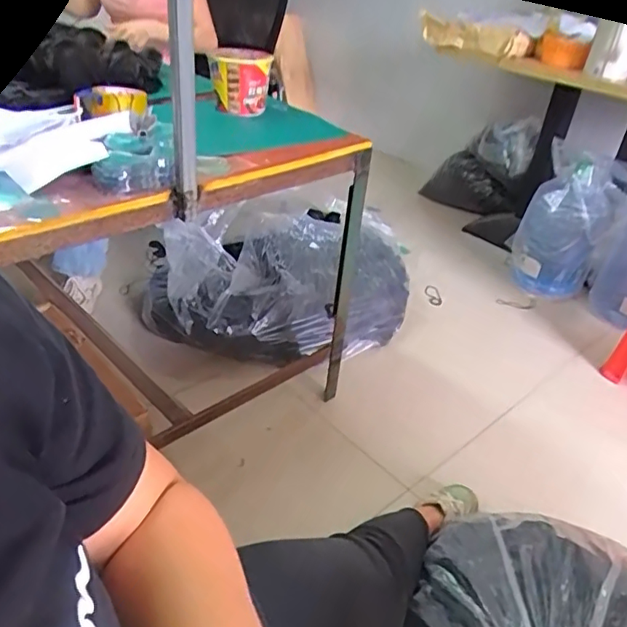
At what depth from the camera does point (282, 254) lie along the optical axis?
6.167 feet

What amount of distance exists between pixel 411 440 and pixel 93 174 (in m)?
1.241

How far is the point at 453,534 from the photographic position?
3.337ft

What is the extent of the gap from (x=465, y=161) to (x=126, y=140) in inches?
81.27

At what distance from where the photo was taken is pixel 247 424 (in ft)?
4.930

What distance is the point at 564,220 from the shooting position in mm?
2128

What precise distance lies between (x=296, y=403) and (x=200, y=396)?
30.4 cm

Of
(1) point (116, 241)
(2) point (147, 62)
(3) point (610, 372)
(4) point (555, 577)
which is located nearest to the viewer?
(4) point (555, 577)

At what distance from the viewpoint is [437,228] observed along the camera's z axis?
102.88 inches

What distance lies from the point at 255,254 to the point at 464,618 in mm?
1344

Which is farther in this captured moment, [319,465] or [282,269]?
[282,269]

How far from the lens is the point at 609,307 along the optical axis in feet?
7.512

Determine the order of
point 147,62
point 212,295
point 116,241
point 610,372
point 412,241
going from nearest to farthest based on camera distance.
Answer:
1. point 147,62
2. point 212,295
3. point 610,372
4. point 116,241
5. point 412,241

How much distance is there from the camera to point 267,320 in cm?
164.0

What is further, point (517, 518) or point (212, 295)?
point (212, 295)

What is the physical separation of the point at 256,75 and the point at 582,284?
187.0 cm

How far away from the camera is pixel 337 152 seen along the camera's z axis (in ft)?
3.544

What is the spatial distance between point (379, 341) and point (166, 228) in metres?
0.781

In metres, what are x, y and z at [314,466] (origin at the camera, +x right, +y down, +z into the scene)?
(0.003, 0.393, 1.451)

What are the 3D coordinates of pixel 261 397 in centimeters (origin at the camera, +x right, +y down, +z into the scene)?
(-14.1, 22.7, 152.8)

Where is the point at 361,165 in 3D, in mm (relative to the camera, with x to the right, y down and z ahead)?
(97, -302, 1155)

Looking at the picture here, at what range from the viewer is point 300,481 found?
1437 mm

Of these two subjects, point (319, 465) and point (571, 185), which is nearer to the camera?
point (319, 465)
